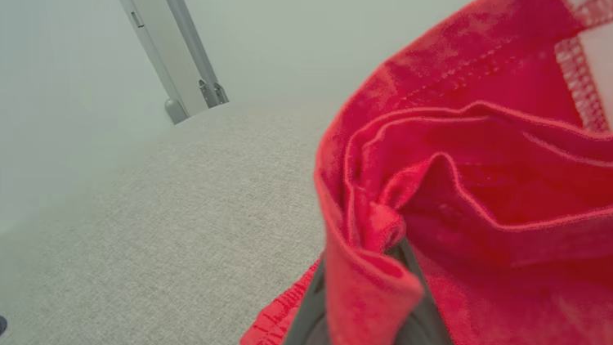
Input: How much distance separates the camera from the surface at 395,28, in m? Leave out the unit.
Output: 0.729
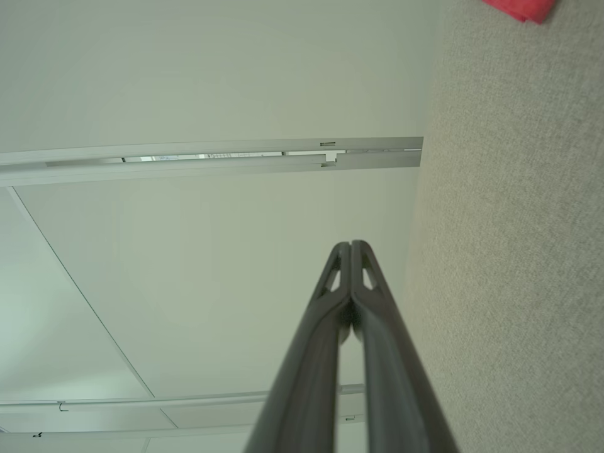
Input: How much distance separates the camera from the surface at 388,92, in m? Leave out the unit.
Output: 0.652
